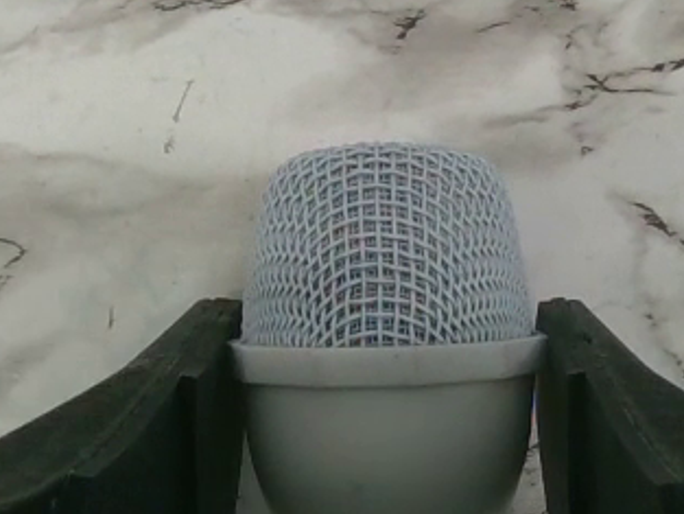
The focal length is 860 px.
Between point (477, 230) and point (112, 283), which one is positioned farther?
point (112, 283)

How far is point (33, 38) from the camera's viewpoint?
16.0 cm

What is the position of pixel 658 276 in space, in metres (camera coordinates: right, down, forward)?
(0.065, 0.004, 0.171)

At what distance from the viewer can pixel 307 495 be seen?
0.404 feet

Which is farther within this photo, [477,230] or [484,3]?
[484,3]

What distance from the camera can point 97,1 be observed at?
0.531ft

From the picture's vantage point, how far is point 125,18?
0.162 m

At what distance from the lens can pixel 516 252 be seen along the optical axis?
14.0 centimetres

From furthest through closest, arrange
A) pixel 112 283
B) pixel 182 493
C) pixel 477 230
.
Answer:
pixel 112 283 → pixel 477 230 → pixel 182 493

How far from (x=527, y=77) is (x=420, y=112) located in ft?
0.079

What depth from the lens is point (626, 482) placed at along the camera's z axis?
3.41 inches

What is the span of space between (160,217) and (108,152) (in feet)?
0.050

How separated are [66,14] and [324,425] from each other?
93mm

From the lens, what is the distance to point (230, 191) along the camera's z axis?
0.162 meters

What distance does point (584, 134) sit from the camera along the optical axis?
0.563 ft

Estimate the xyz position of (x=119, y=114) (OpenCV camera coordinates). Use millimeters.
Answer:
(-40, -26, 160)

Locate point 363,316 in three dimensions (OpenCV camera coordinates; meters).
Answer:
(0.003, 0.008, 0.121)

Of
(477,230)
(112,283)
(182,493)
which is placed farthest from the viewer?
(112,283)

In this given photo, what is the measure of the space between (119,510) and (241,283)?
0.074 metres

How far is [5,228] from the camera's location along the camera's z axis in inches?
6.14

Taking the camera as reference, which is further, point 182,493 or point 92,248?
point 92,248

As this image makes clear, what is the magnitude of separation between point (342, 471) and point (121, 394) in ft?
0.108
